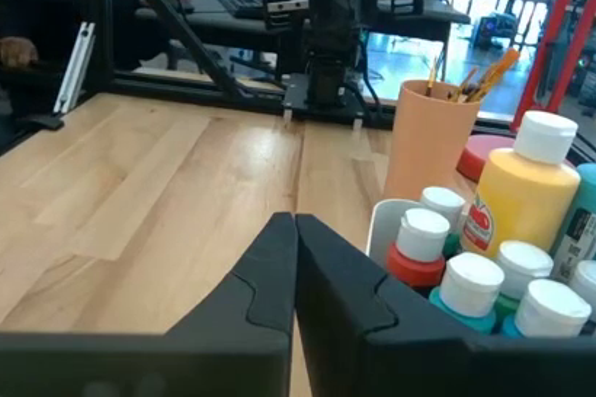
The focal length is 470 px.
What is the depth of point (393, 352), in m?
0.05
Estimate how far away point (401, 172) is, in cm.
47.3
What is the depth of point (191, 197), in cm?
48.1
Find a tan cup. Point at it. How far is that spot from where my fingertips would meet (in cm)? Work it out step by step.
Where the fingertips would meet: pixel (301, 253), depth ≈ 10.9 cm
Tan cup: pixel (435, 121), depth ≈ 43.0 cm
Forward = object depth - fingertip depth = 43.0 - 10.9 = 32.1 cm
Right of the fingertips ≈ 15.5 cm
Down from the fingertips ≈ -6.6 cm
Distance = √(forward² + right² + down²) = √(32.1² + 15.5² + (-6.6)²) = 36.3 cm
